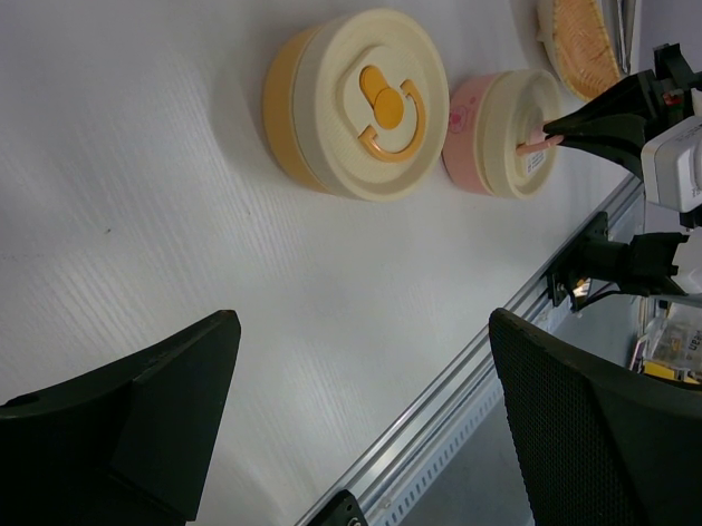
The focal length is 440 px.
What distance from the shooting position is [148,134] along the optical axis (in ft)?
0.799

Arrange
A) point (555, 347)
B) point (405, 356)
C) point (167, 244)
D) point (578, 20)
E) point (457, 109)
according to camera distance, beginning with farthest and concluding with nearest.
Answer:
1. point (578, 20)
2. point (405, 356)
3. point (457, 109)
4. point (167, 244)
5. point (555, 347)

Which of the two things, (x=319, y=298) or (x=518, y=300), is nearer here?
(x=319, y=298)

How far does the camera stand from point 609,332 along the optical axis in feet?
2.892

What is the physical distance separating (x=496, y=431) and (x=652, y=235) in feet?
1.155

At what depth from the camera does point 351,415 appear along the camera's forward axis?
1.326 feet

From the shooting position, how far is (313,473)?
1.264 ft

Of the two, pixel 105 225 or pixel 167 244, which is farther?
pixel 167 244

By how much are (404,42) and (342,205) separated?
0.413 feet

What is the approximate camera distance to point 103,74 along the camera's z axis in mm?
224

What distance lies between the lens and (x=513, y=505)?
71.7 cm

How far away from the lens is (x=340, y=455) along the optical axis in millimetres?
405

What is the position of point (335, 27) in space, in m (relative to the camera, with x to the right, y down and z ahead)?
(-0.009, -0.131, 0.241)

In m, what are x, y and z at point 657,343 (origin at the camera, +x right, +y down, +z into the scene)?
(0.797, 0.210, 1.106)

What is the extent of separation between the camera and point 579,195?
2.157ft

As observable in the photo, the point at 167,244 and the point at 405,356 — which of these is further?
the point at 405,356

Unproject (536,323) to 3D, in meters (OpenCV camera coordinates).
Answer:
(0.270, 0.089, 0.629)

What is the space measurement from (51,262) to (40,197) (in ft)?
0.109

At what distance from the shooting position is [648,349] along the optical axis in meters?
1.078

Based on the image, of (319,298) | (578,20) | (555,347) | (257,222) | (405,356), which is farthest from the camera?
(578,20)

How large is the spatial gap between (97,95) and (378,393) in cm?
33.3

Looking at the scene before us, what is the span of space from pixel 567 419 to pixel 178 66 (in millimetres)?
256
